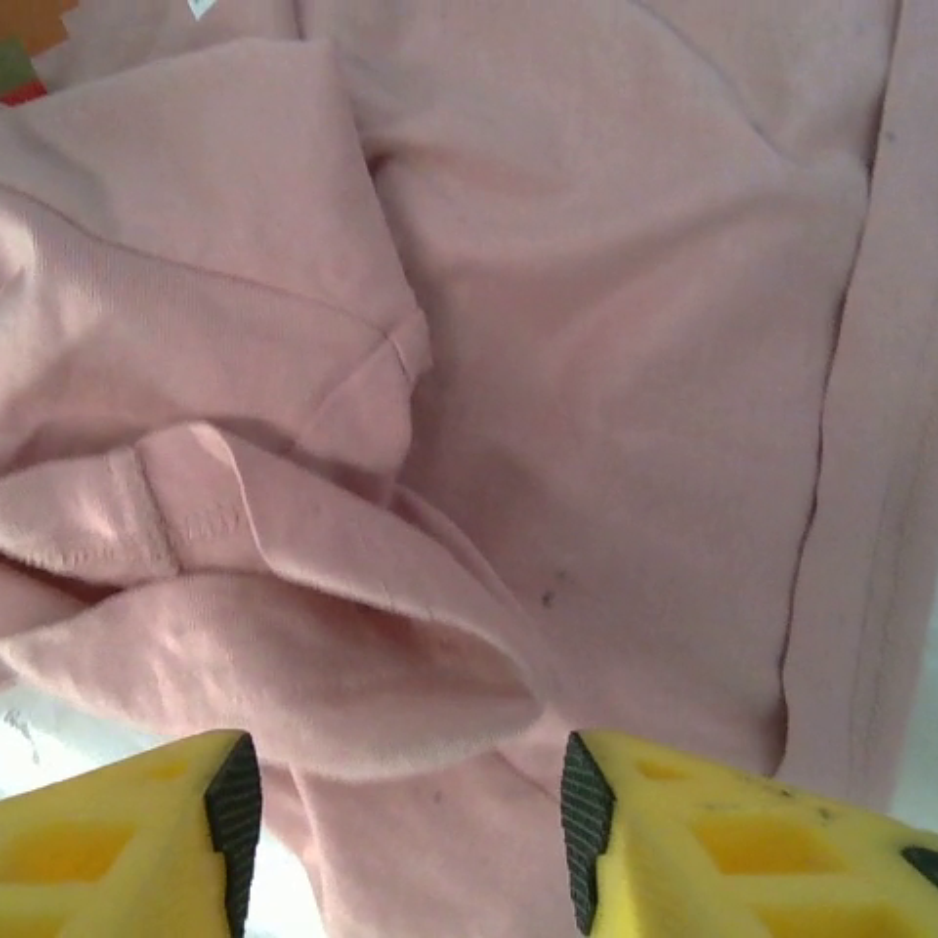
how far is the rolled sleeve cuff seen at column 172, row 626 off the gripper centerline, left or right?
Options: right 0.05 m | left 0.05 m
left 0.05 m
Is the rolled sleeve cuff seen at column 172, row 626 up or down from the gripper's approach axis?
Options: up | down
down
